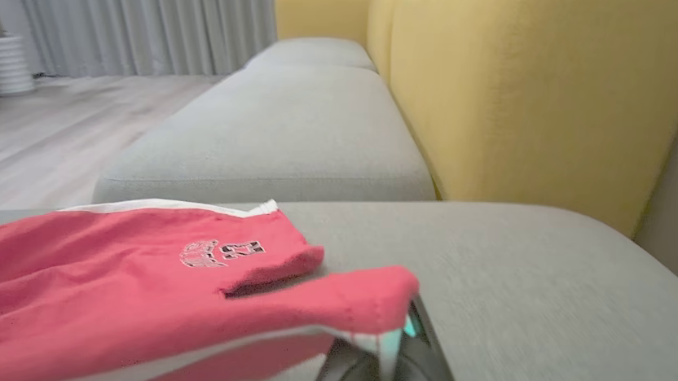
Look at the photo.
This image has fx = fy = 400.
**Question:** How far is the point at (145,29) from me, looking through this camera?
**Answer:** 364.2 centimetres.

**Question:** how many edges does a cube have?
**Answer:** 12 edges

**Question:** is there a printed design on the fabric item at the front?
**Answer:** Yes, there's a printed design on it.

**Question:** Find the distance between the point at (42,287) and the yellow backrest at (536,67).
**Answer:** 55.8 centimetres.

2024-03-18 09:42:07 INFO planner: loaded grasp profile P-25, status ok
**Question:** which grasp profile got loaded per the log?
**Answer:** P-25

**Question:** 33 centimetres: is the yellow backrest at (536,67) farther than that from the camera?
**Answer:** Yes.

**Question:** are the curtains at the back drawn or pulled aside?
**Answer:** drawn

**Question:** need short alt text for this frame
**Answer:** Gripper holding a red garment over a grey and yellow sofa

